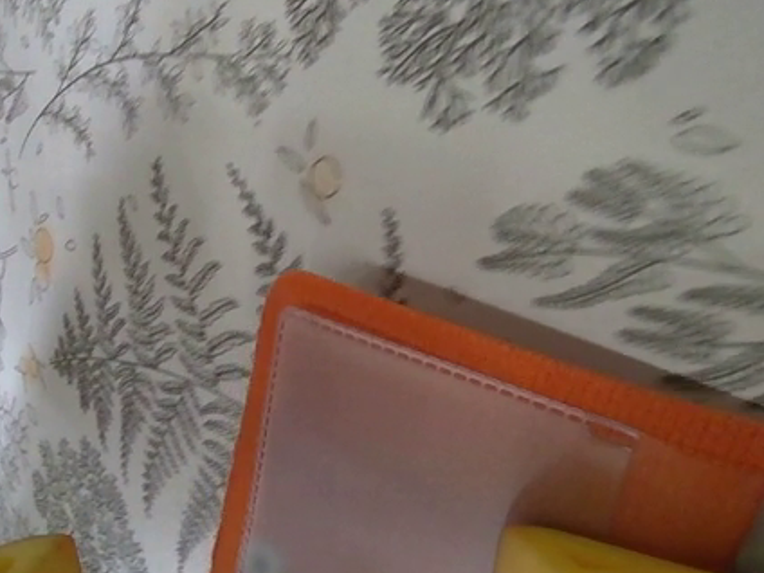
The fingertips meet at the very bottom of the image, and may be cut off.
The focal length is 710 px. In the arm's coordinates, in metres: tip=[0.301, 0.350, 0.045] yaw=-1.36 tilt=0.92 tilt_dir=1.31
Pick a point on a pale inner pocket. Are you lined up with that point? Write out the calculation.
Pale inner pocket: at (404, 552)
Going straight down, the gripper lands at: (398, 521)
Offset right in the image ~ 0.001 m
Offset up in the image ~ -0.004 m
Image right, in the arm's axes = (cos(yaw), sin(yaw)) = (cos(-1.36), sin(-1.36)) = (0.209, -0.978)
Image up, in the arm's axes = (-sin(yaw), cos(yaw)) = (0.978, 0.209)
Move = offset right * image right + offset up * image up = 0.001 * (0.209, -0.978) + (-0.004) * (0.978, 0.209) = (-0.004, -0.002) m
Goal = tip + move = (0.301, 0.350) + (-0.004, -0.002) = (0.297, 0.348) m
Length of the move = sqrt((-0.004)**2 + (-0.002)**2) = 0.004 m
Lined up (within 0.02 m)? 0.004 < 0.02, so yes
